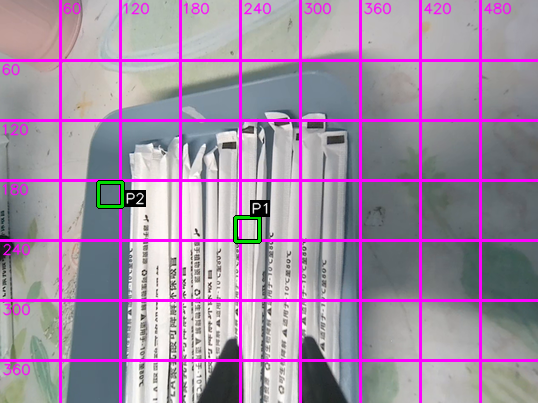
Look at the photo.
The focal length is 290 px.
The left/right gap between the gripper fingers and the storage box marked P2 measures 0.115m left.
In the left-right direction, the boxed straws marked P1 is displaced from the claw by 0.010m left.
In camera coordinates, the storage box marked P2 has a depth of 0.216m.
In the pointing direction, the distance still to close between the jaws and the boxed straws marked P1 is 0.091m.
